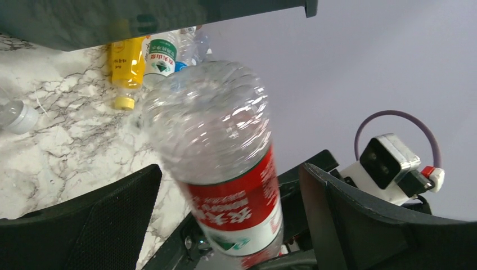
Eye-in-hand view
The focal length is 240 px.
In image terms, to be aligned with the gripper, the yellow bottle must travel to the right.
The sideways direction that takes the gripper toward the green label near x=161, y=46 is left.
